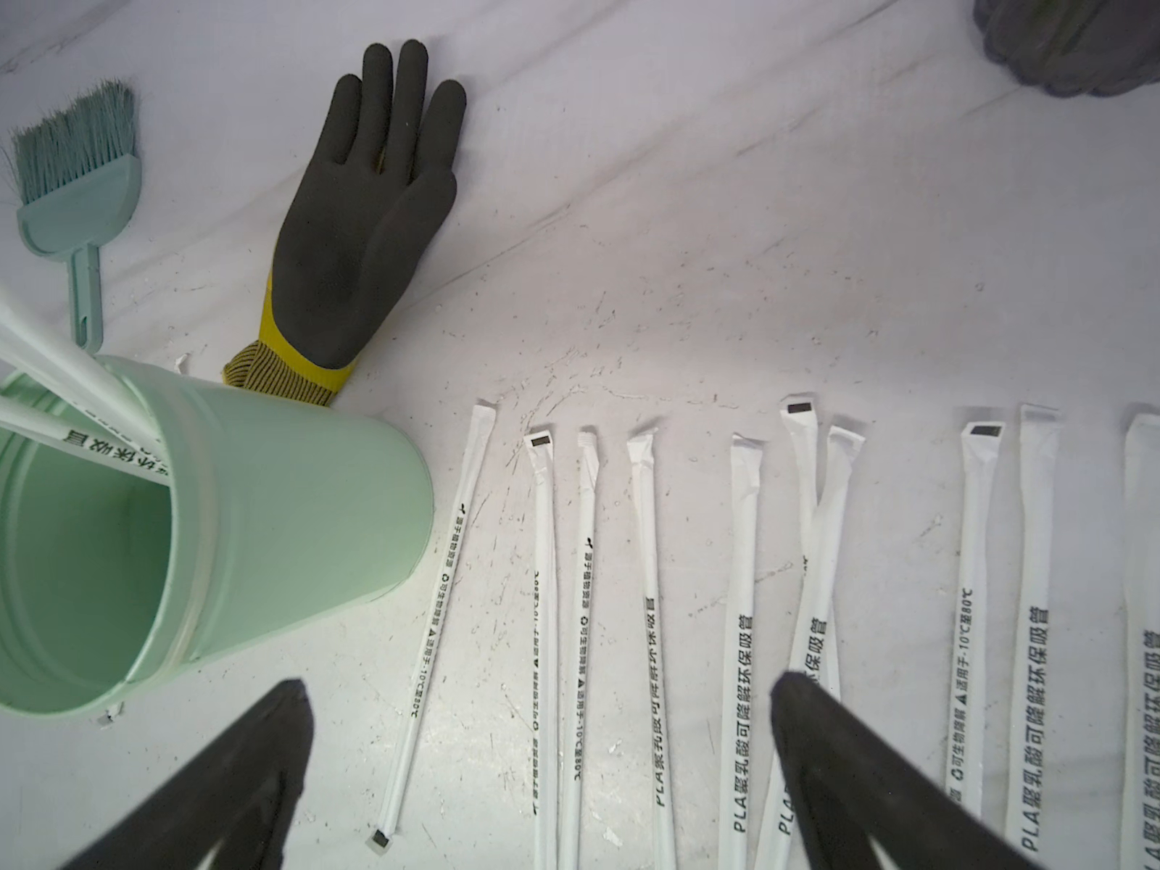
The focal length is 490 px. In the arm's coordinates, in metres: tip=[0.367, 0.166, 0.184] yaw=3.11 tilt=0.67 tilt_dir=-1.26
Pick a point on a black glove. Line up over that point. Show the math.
Black glove: at (378, 188)
Going straight down, the gripper lands at: (621, 585)
Error right in the image ≈ -0.137 m
Error up in the image ≈ 0.213 m
Image right, in the arm's axes = (cos(yaw), sin(yaw)) = (cos(3.11), sin(3.11)) = (-1.000, 0.032)
Image up, in the arm's axes = (-sin(yaw), cos(yaw)) = (-0.032, -1.000)
Move = error right · image right + error up · image up = -0.137 · (-1.000, 0.032) + 0.213 · (-0.032, -1.000) = (0.130, -0.217) m
Target = tip + move = (0.367, 0.166) + (0.130, -0.217) = (0.497, -0.051) m
Distance to move = √(0.130² + (-0.217)²) = 0.253 m
Lined up already (within 0.02 m)? 0.253 ≥ 0.02, so no
